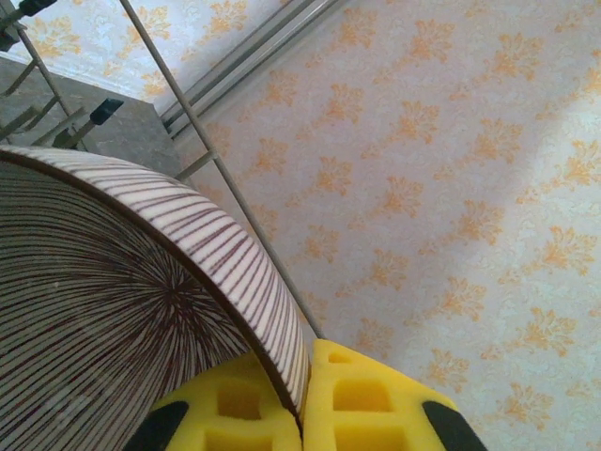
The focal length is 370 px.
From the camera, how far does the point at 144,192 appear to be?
0.06 metres

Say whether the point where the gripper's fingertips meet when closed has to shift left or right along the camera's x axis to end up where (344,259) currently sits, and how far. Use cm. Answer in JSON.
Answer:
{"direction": "right", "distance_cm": 5.3}

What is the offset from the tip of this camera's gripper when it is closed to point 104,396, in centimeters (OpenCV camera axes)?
(-6.9, 2.5, 3.2)

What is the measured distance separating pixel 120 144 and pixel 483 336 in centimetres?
47.8

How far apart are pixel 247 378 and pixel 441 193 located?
16.38 inches

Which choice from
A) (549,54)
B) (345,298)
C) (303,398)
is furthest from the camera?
(345,298)

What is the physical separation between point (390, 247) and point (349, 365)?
40.4 centimetres

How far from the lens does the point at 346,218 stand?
0.49 m

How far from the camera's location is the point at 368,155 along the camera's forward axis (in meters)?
0.47

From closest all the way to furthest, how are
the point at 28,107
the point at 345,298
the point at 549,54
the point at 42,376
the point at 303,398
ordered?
1. the point at 303,398
2. the point at 42,376
3. the point at 28,107
4. the point at 549,54
5. the point at 345,298

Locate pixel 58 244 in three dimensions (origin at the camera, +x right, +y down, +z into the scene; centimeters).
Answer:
(-7.6, 0.7, 11.3)

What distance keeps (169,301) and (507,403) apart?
0.46 meters

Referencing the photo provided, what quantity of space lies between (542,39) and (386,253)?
0.29 meters

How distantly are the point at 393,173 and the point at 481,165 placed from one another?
3.94 inches

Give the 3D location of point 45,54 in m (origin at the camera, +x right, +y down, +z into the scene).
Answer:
(-0.255, -0.166, 0.358)

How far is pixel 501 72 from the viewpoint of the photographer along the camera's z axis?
0.41m

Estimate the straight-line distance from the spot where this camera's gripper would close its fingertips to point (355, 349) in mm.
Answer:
428

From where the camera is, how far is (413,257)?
18.10 inches

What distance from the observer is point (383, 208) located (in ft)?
1.54

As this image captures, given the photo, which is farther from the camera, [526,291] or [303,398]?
[526,291]

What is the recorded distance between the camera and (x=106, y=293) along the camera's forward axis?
0.13 meters

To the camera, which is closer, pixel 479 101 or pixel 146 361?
pixel 146 361

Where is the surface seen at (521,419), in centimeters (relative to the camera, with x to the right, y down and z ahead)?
(25.6, 23.2, 42.8)

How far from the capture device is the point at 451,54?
1.401 feet

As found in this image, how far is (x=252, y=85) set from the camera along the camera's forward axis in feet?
1.71

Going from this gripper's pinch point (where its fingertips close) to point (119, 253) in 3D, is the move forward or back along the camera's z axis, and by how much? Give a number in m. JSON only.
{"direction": "forward", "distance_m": 0.027}

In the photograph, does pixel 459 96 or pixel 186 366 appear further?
pixel 459 96
